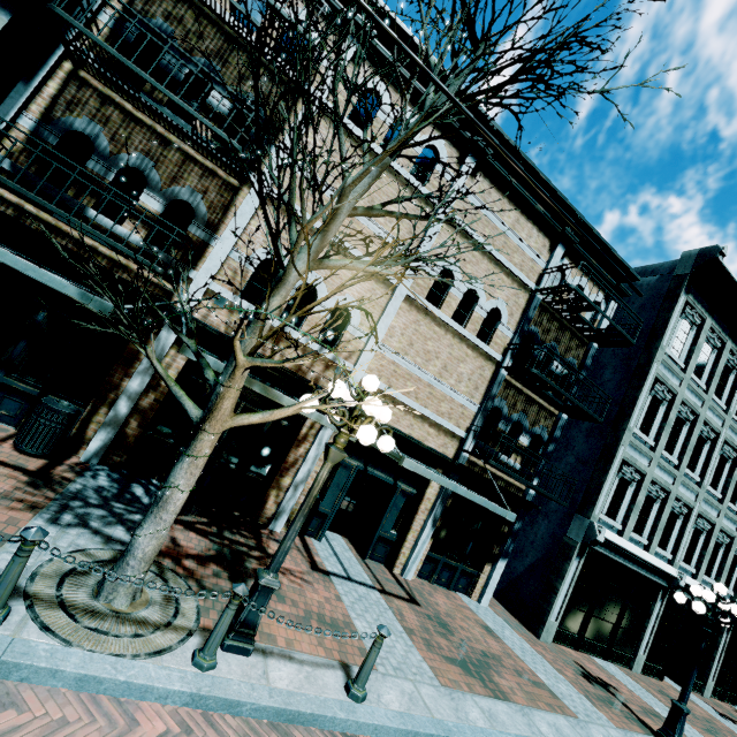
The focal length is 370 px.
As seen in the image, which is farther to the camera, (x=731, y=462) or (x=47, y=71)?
(x=731, y=462)

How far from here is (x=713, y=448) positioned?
45.1 ft

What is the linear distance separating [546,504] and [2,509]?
13.8m

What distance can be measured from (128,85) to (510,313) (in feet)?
33.6

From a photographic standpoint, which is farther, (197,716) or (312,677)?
(312,677)

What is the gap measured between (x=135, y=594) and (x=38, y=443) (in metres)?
3.70

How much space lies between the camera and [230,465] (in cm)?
838

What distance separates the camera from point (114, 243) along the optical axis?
19.7 feet

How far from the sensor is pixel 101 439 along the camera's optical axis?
23.4ft

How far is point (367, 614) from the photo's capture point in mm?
6887

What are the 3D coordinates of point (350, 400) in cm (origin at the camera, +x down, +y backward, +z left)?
(45, -521, 25)

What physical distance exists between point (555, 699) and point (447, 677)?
10.5 feet

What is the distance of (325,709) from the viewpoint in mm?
4188

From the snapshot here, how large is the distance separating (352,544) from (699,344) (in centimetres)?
1366

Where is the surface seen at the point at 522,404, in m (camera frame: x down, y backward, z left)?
(1.12, -11.41, -4.76)

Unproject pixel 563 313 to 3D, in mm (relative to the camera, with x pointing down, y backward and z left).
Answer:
(-1748, -11773, -6236)

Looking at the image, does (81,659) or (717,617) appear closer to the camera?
(81,659)

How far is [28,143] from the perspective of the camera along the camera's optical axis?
21.7 feet

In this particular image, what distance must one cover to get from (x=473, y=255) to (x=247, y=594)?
9575mm

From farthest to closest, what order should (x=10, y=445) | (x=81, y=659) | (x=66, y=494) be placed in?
1. (x=10, y=445)
2. (x=66, y=494)
3. (x=81, y=659)

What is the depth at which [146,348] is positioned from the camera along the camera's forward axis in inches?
157

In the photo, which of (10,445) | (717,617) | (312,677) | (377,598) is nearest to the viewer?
(312,677)

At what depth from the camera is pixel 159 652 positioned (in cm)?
381
